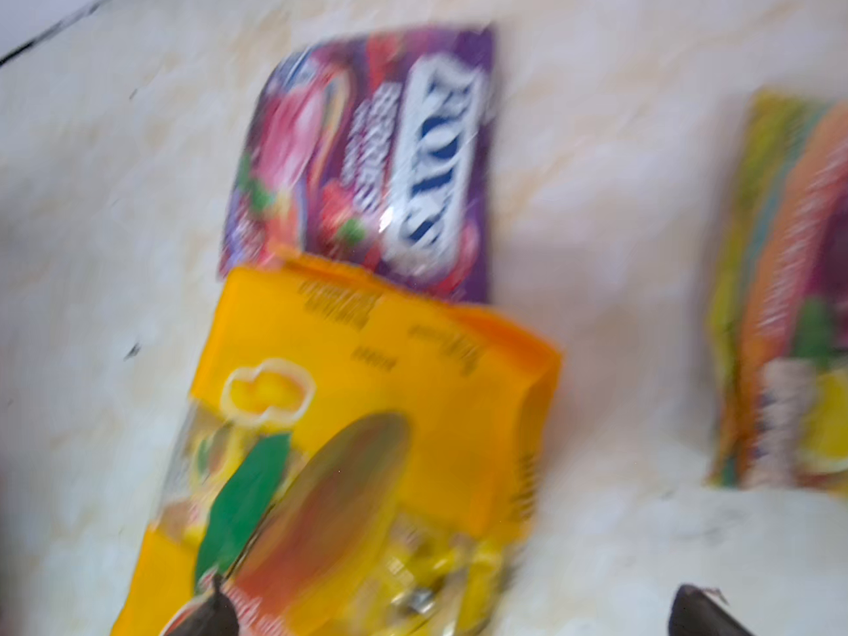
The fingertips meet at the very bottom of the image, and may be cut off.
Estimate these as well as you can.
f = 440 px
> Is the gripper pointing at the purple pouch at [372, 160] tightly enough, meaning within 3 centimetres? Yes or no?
No
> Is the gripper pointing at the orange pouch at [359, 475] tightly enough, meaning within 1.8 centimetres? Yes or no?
No
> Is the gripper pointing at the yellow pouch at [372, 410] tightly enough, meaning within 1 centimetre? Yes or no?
No
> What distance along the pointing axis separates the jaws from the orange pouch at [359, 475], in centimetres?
5.6 centimetres
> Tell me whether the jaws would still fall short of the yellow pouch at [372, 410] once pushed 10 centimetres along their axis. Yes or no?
No
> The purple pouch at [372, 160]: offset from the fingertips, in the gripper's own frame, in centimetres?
Left: 3.3 centimetres / up: 7.4 centimetres / forward: 15.6 centimetres
